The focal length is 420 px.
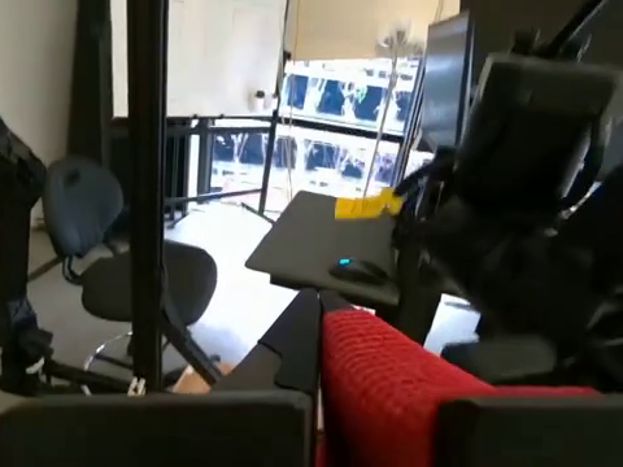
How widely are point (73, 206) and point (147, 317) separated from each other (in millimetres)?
934

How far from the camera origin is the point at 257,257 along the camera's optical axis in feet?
3.30

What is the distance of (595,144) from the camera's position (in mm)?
190

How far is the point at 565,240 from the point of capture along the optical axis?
0.19 meters

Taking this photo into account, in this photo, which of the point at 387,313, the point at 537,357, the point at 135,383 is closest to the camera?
the point at 537,357

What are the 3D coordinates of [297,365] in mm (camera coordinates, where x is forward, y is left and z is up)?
(66, 2, -21)

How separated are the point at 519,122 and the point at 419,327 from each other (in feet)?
2.55

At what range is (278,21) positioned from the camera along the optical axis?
3.05m

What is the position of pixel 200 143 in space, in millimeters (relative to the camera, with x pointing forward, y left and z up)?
(3135, 851, 688)

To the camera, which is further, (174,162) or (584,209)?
(174,162)

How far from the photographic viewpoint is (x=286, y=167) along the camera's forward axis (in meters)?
3.57

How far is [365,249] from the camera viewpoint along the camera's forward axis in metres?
1.09

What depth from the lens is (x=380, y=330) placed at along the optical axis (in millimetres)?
81

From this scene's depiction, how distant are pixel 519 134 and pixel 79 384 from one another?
797 mm

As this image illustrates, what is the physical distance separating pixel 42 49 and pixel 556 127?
10.817 feet

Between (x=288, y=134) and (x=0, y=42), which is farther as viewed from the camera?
(x=288, y=134)

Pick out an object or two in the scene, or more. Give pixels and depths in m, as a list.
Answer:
- flat strip (396, 383): 0.061 m

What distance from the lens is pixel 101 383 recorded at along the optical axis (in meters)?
0.73
